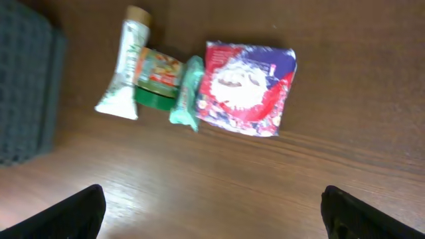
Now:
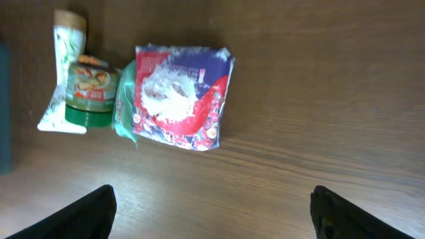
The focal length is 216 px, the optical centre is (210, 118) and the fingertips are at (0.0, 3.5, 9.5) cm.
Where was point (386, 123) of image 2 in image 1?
out of view
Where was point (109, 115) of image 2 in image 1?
[173, 101]
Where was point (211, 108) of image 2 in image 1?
[279, 99]
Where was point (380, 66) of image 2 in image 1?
out of view
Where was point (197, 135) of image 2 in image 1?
[263, 121]
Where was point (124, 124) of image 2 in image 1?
[189, 109]
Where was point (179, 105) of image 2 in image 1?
[250, 94]
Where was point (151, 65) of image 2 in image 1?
[223, 58]
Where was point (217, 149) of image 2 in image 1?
[271, 139]
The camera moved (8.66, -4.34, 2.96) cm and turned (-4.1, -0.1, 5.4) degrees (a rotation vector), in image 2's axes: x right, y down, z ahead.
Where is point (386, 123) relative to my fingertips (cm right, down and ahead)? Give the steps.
In image 1: out of view, so can't triangulate
Estimated depth ≈ 23.6 cm
Right of the camera ≈ 19.4 cm
Down from the camera ≈ 0.5 cm
Offset = (right, down, depth) - fingertips = (19.4, 0.5, 23.6) - (0.0, 3.5, 9.5) = (19.4, -3.0, 14.1) cm
Between the fingers? no
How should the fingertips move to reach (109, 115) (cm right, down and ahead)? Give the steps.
In image 1: (173, 101)
Lens distortion: small
Corrected for the turn = (173, 101) rotated by (4.1, 0.1, -5.4) degrees = (171, 89)
Shift in x = 171 - 109 = 62 px
Pixels from centre = 171 - 210 = -39 px
Depth = (focal length · move right - pixels from centre · move ahead) / shift = (216 · 8.66 - (-39) · 2.96) / 62 = (1870.56 - (-115.44)) / 62 = 1986 / 62 = 32.0 cm
Right of the camera = (x - centre x) · depth / focal length = (109 - 210) · 32.0 / 216 = -15.0 cm
Down from the camera = (y - centre y) · depth / focal length = (115 - 118) · 32.0 / 216 = -0.4 cm
Offset = (right, down, depth) - fingertips = (-15.0, -0.4, 32.0) - (0.0, 3.5, 9.5) = (-15.0, -3.9, 22.5) cm
Between the fingers? no
